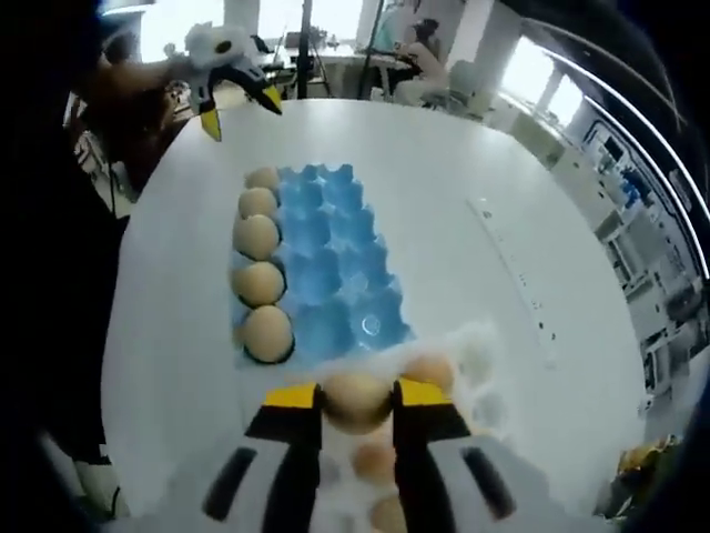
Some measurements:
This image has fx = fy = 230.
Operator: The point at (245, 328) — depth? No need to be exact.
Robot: 16 centimetres or so.
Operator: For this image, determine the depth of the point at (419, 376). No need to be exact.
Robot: 16 centimetres.
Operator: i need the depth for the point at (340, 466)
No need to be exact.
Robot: Maybe 12 centimetres.
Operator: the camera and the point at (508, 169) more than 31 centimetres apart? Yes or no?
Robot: yes
